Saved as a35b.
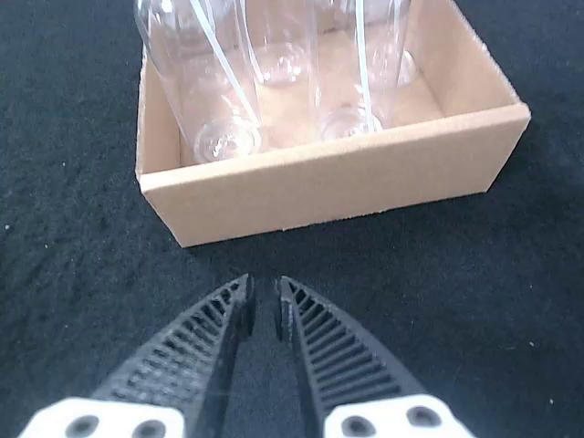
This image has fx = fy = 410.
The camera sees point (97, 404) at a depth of 8 centimetres.
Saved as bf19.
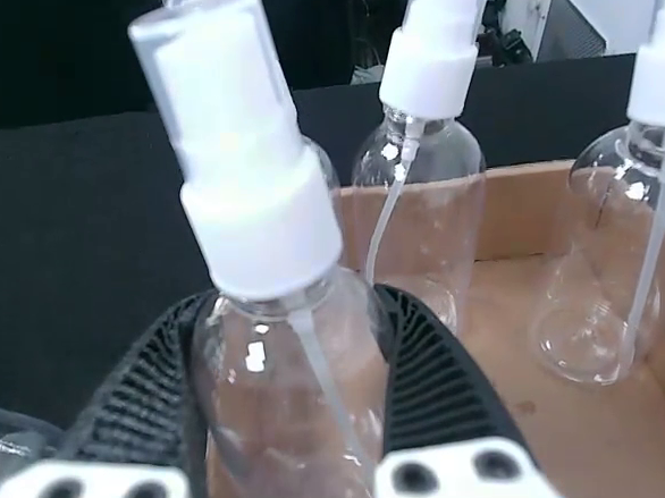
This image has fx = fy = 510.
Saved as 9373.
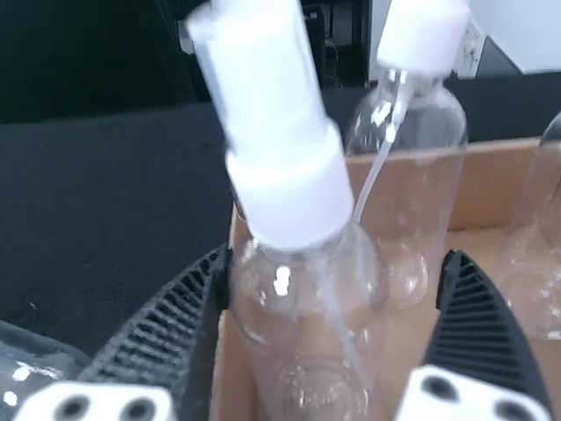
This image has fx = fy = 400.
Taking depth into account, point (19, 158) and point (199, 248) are 20 centimetres apart.
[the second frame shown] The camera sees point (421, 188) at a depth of 15 centimetres.
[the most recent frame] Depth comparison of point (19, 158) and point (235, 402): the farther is point (19, 158).
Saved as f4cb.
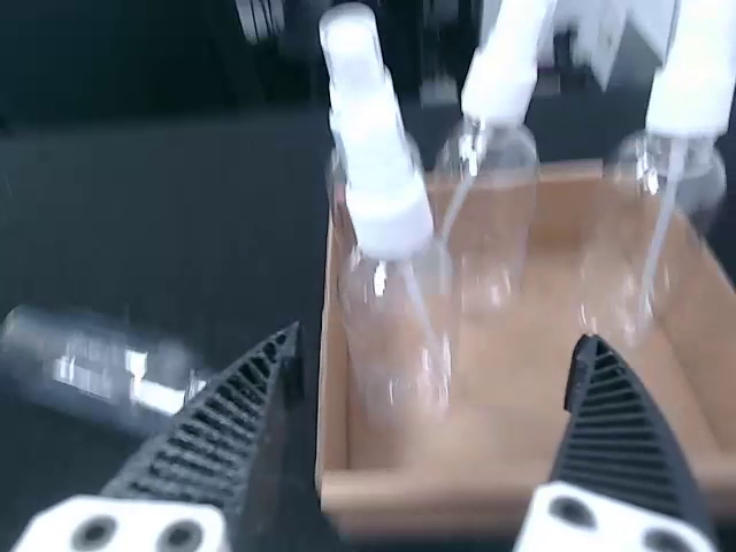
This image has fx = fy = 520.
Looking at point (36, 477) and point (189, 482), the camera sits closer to point (189, 482).
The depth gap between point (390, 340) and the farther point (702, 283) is 3 centimetres.
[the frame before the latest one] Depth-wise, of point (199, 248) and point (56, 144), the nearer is point (199, 248).
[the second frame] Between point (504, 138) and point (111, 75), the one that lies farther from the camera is point (111, 75).
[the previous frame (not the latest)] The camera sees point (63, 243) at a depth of 24 centimetres.
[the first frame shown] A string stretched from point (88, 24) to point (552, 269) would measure 30 centimetres.
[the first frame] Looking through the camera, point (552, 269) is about 17 centimetres away.
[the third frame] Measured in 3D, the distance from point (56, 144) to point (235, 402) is 28 centimetres.
